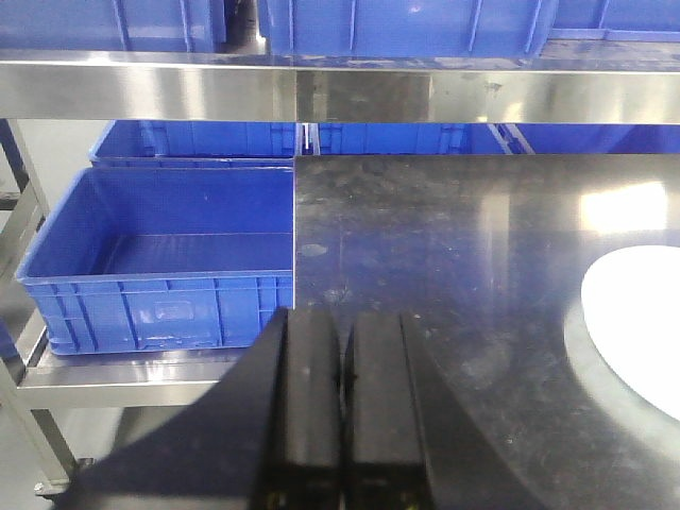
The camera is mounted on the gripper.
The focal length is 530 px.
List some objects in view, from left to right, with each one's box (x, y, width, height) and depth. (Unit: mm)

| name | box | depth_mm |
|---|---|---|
| blue plastic crate | [0, 0, 226, 52] | 544 |
| metal shelf rack | [0, 41, 680, 454] | 547 |
| blue plastic crate | [17, 169, 276, 186] | 1064 |
| blue plastic crate | [90, 120, 208, 48] | 1190 |
| blue plastic crate | [258, 0, 300, 57] | 548 |
| blue plastic crate | [319, 123, 184, 32] | 1148 |
| white plate | [581, 245, 99, 175] | 401 |

